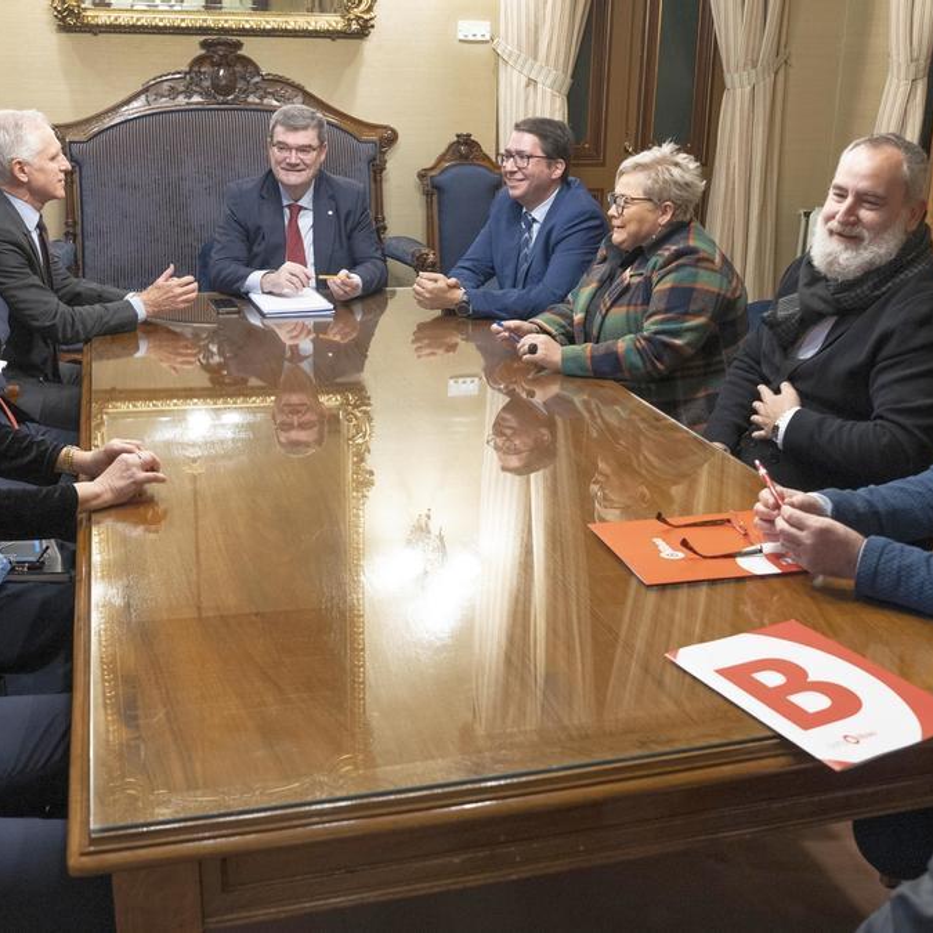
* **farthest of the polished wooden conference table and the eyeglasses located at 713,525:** The eyeglasses.
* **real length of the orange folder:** 30 cm.
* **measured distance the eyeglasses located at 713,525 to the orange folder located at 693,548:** 10 cm.
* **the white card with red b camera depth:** 173 cm.
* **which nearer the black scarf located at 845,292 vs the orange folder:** The orange folder.
